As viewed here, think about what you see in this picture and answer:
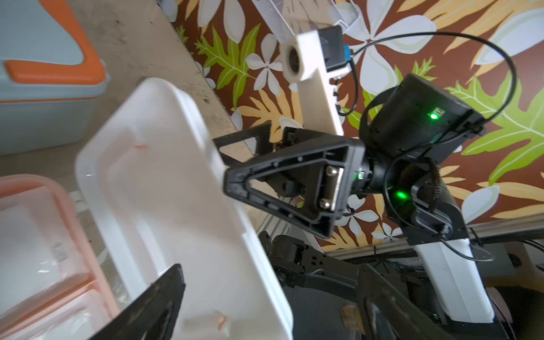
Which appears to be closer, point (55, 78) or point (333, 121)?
point (333, 121)

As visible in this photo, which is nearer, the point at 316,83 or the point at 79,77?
the point at 316,83

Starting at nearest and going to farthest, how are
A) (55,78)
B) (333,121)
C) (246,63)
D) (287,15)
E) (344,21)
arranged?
(333,121) < (55,78) < (344,21) < (287,15) < (246,63)

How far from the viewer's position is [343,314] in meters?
0.676

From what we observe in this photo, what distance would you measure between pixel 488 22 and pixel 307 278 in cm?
56.2

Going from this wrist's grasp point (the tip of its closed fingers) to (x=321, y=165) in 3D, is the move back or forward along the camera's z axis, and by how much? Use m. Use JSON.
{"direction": "forward", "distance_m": 0.033}

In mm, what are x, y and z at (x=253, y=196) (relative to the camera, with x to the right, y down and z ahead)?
(-11, 17, 120)

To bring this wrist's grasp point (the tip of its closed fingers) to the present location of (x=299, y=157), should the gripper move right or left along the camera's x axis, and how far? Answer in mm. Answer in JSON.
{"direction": "right", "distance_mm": 18}

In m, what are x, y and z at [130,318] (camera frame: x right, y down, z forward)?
(-0.046, 0.046, 0.063)

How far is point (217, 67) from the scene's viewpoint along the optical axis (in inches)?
25.25

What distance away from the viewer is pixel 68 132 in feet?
0.892

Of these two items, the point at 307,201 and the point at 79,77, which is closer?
the point at 307,201

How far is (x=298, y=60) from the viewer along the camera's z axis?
15.9 centimetres

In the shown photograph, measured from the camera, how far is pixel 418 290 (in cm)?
34.4

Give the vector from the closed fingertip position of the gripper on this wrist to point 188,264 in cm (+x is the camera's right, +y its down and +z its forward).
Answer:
(-7.5, 3.2, 7.8)

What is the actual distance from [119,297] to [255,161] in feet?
1.067

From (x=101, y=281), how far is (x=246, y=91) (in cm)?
56.6

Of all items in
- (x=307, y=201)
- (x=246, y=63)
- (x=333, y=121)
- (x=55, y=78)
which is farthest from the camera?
(x=246, y=63)

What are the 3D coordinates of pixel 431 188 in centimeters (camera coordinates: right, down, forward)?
(16.7, 2.0, 19.9)

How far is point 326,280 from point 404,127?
29.5cm

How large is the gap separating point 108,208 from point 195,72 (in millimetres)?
496

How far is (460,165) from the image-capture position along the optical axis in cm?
45.6

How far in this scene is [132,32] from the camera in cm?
46.4

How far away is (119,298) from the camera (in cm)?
27.9

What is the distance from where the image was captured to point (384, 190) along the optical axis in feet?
0.679

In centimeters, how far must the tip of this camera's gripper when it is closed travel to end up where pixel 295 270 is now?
30.3

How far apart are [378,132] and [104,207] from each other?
29.0 cm
